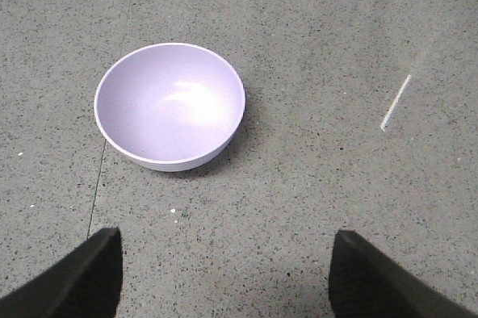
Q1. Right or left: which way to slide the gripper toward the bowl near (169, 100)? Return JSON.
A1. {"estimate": "left"}

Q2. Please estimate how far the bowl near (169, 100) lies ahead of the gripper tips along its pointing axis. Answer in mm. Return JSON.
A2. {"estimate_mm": 299}

